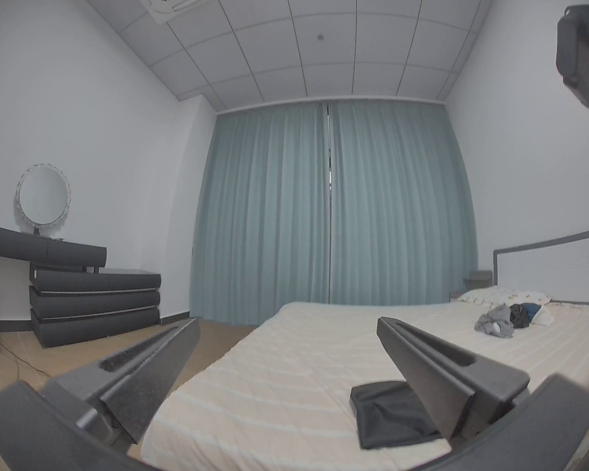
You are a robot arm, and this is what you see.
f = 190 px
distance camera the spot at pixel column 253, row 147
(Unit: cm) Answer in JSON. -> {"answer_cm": 232.7}
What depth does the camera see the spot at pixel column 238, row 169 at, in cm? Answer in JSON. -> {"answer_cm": 230.4}
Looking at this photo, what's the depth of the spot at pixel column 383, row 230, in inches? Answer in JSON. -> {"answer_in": 73.5}
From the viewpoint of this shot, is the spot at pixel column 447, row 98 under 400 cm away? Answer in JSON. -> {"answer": true}
